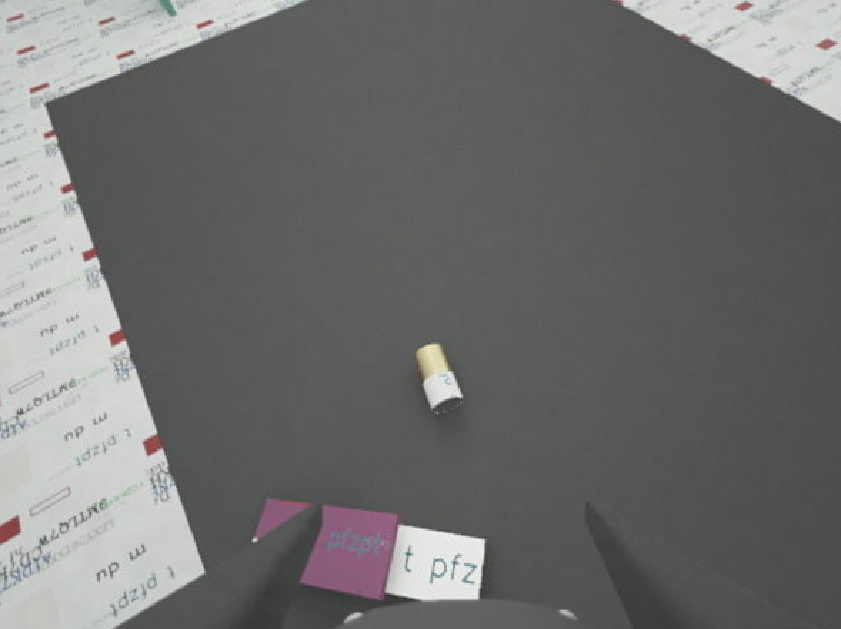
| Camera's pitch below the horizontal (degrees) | 58 |
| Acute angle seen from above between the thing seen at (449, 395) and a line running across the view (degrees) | 72 |
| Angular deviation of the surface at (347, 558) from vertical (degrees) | 71 |
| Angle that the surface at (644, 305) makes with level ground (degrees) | 0 |
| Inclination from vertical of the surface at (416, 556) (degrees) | 90 |
